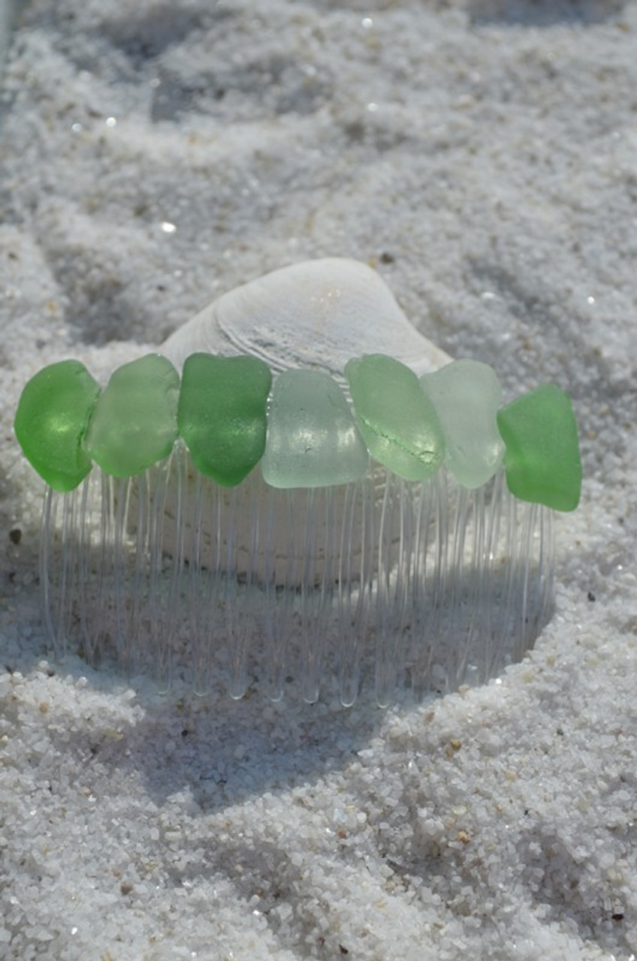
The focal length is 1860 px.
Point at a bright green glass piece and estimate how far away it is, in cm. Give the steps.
Pixel: (57, 423)
Endpoints: (54, 489), (61, 360)
Size in the image = √((61 − 54)² + (489 − 360)²) = 129 px
Actual size ≈ 1.9 cm
Depth = focal length × actual size ÷ size in the image = 1860 × 1.9 ÷ 129 = 27.4 cm
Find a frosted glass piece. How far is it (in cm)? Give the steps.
Pixel: (468, 418)
Endpoints: (457, 360), (480, 486)
Size in the image = √((480 − 457)² + (486 − 360)²) = 128 px
Actual size ≈ 1.9 cm
Depth = focal length × actual size ÷ size in the image = 1860 × 1.9 ÷ 128 = 27.6 cm
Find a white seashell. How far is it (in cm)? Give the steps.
Pixel: (287, 341)
Endpoints: (238, 555), (336, 257)
Size in the image = √((336 − 238)² + (555 − 257)²) = 314 px
Actual size ≈ 4.8 cm
Depth = focal length × actual size ÷ size in the image = 1860 × 4.8 ÷ 314 = 28.4 cm
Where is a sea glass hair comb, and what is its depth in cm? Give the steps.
Pixel: (300, 498)
Endpoints: (49, 490), (572, 505)
Size in the image = √((572 − 49)² + (505 − 490)²) = 523 px
Actual size ≈ 7.9 cm
Depth = focal length × actual size ÷ size in the image = 1860 × 7.9 ÷ 523 = 28.1 cm
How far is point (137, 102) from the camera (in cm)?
33.6
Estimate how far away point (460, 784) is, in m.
0.262
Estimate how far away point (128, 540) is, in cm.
28.6
